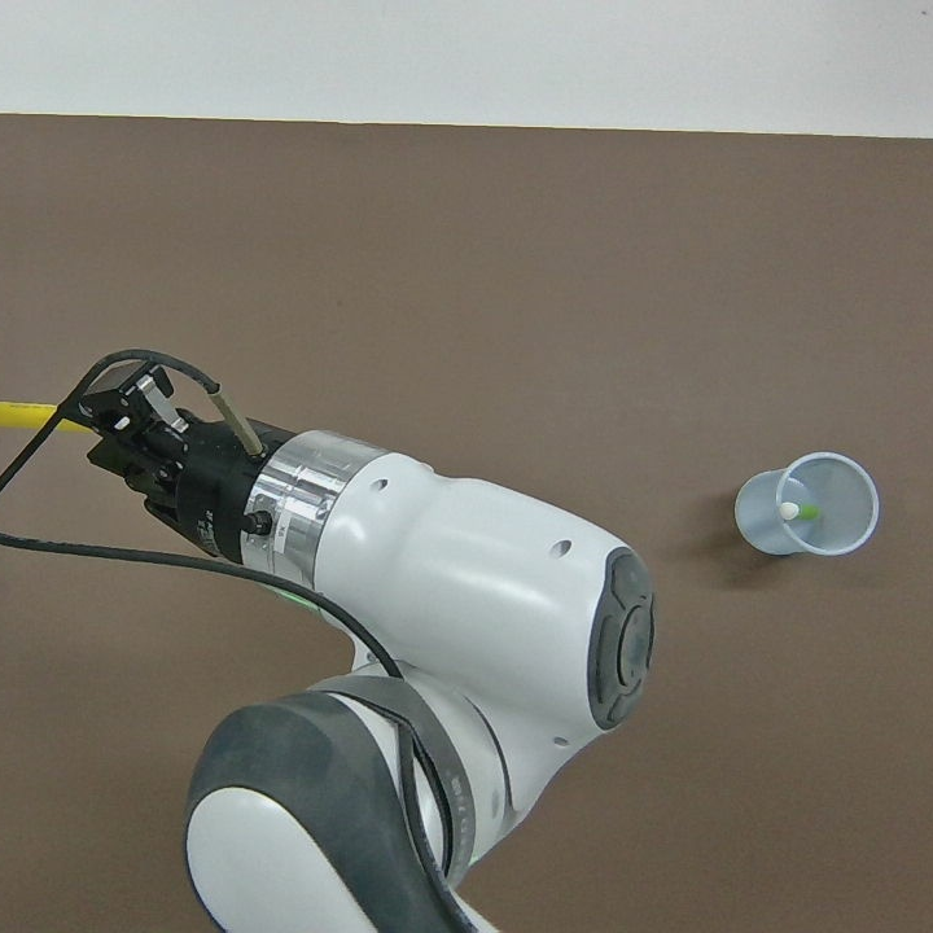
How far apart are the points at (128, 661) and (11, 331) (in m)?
0.351
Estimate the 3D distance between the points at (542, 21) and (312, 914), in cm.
94.0
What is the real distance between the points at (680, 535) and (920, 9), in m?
0.645
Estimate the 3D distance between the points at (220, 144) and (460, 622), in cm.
72.1
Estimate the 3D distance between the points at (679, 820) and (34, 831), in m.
0.606
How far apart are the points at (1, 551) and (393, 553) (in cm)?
60.0
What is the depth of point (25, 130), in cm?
92.5
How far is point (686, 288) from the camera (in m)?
0.915
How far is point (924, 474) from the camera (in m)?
0.887
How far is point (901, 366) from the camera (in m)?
0.897
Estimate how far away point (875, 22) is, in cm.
96.3
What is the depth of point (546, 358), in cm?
89.6
